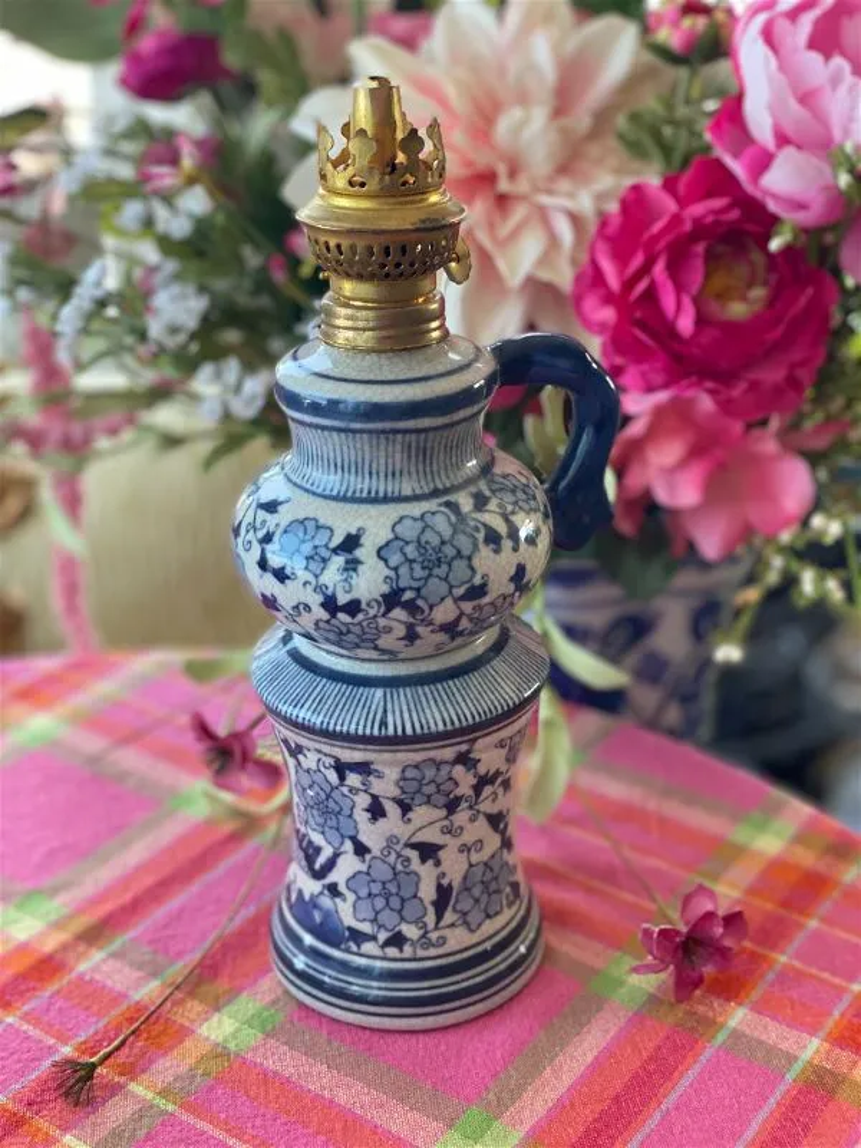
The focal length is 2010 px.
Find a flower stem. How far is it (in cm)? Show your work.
Position in the image: (92, 1065)
Endpoints: (69, 1099), (284, 810)
Apparent size = √((284 - 69)² + (1099 - 810)²) = 360 px
Actual size ≈ 9.6 cm
Depth = focal length × actual size / apparent size = 2010 × 9.6 / 360 = 53.6 cm
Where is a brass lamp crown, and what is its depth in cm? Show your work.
Position in the image: (383, 226)
Endpoints: (378, 76), (389, 349)
Apparent size = √((389 - 378)² + (349 - 76)²) = 273 px
Actual size ≈ 6.8 cm
Depth = focal length × actual size / apparent size = 2010 × 6.8 / 273 = 50.1 cm
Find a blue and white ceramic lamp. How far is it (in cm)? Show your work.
Position in the image: (406, 603)
Endpoints: (378, 79), (406, 1026)
Apparent size = √((406 - 378)² + (1026 - 79)²) = 947 px
Actual size ≈ 24.7 cm
Depth = focal length × actual size / apparent size = 2010 × 24.7 / 947 = 52.4 cm
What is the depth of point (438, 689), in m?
0.53
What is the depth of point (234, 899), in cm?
60.9
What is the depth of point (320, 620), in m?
0.51
